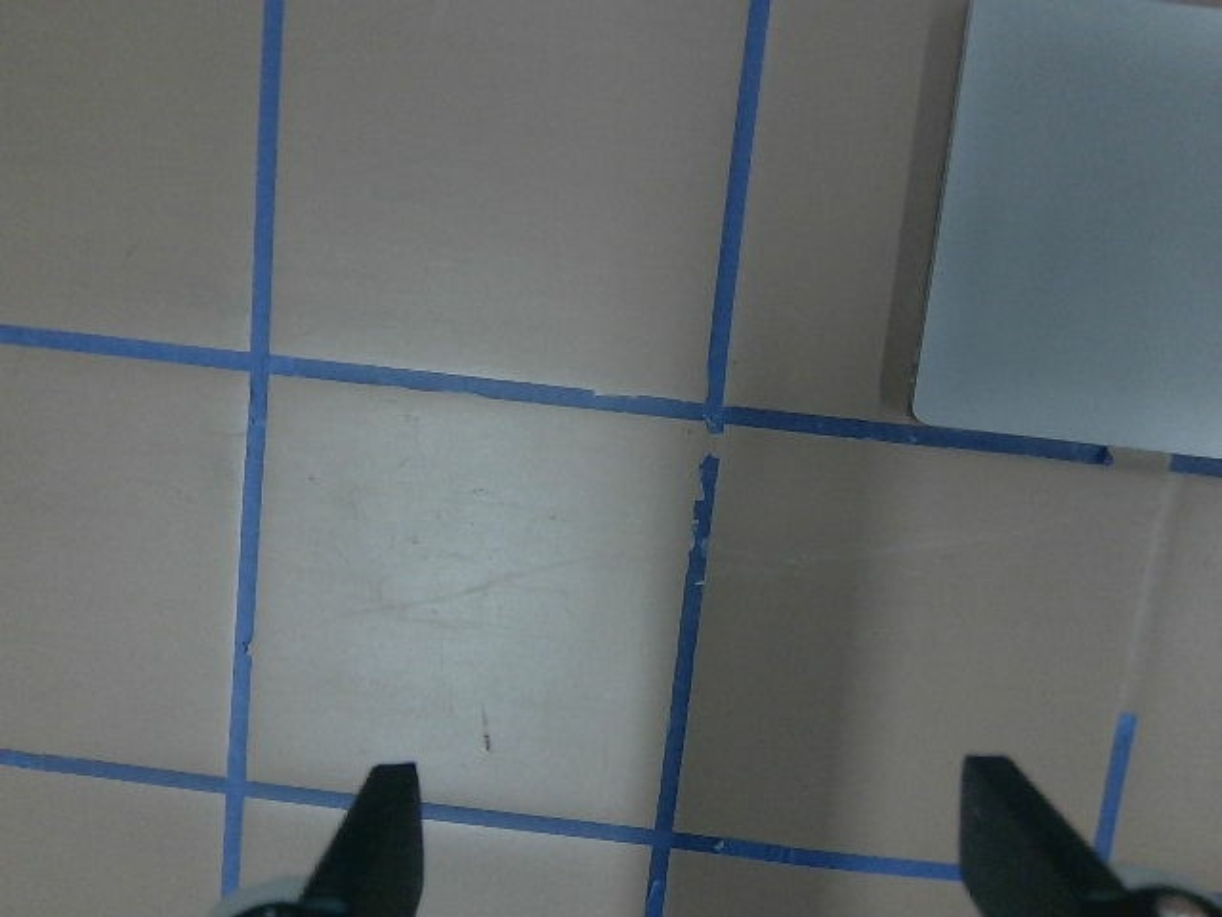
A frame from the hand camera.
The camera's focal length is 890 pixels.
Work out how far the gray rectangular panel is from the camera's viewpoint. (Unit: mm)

The gray rectangular panel lies at roughly 440 mm from the camera.

